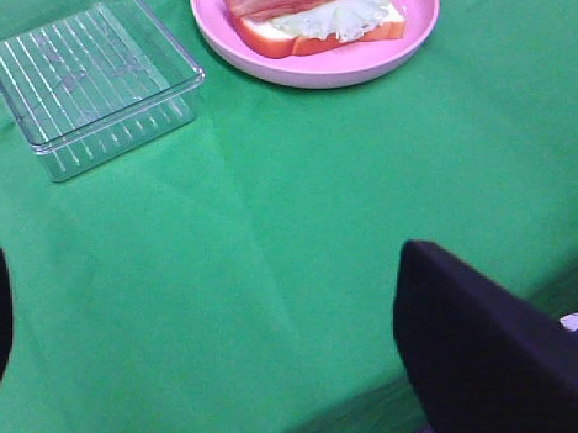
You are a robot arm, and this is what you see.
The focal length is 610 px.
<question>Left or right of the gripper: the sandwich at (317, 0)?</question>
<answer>right</answer>
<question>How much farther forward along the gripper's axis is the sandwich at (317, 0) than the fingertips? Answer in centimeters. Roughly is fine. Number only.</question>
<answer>42</answer>
